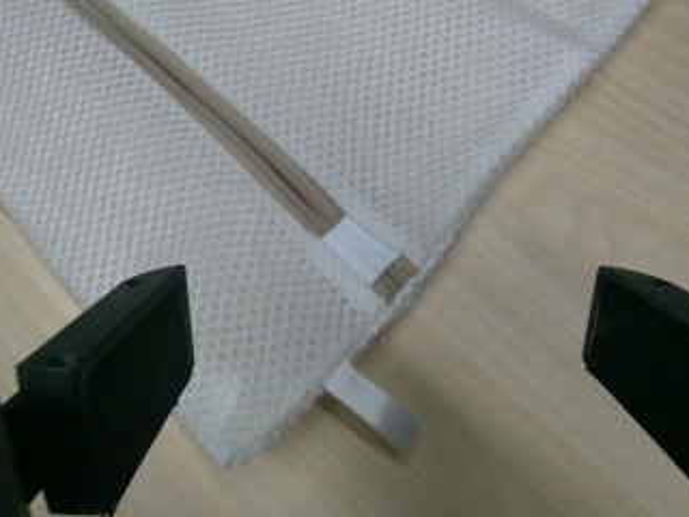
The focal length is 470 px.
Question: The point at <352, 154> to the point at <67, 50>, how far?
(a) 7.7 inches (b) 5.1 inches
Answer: (b)

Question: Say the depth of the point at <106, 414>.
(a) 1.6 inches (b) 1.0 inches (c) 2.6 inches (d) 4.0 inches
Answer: (c)

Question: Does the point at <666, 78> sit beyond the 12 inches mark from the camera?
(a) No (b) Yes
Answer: (a)

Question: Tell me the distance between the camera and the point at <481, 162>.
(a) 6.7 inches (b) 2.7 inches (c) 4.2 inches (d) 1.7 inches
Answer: (a)

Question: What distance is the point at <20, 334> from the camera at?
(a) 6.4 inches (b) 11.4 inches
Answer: (a)

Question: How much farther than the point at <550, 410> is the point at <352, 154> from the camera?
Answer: 1.1 inches

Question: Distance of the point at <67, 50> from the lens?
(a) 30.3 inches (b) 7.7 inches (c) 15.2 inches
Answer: (b)

